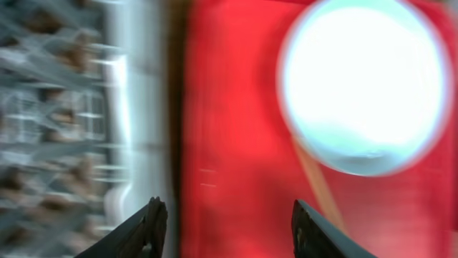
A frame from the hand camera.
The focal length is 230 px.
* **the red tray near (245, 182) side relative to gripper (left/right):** right
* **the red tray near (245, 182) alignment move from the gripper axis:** right: 1.7 centimetres / down: 7.5 centimetres
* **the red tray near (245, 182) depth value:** 22.9 centimetres
